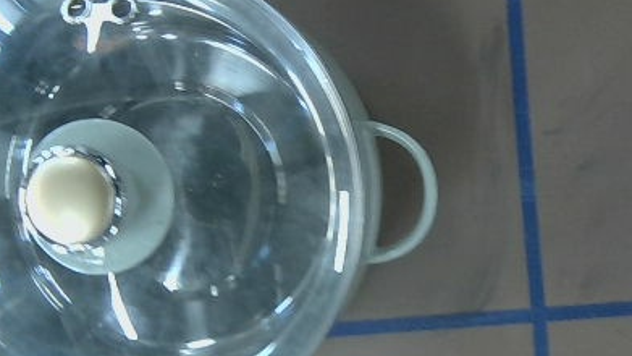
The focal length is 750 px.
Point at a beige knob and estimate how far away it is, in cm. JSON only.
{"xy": [70, 194], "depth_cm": 32.4}
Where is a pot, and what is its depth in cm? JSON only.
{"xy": [131, 169], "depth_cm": 34.8}
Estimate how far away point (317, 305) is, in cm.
37.8
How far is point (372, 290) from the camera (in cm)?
50.9
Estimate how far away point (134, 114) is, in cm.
40.9
